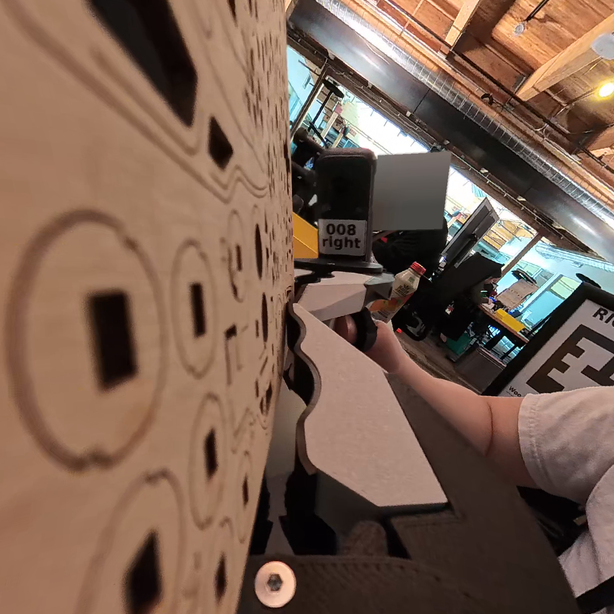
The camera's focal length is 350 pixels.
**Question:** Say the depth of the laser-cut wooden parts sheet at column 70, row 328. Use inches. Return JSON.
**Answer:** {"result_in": 1.0}

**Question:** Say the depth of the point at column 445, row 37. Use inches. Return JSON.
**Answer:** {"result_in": 195.2}

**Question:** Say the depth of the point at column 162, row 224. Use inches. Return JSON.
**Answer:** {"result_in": 1.4}

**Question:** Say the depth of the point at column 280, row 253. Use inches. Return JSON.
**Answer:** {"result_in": 4.7}

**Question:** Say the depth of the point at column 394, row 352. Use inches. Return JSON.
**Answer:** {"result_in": 12.7}

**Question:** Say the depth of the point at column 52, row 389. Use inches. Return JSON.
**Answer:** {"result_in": 0.9}

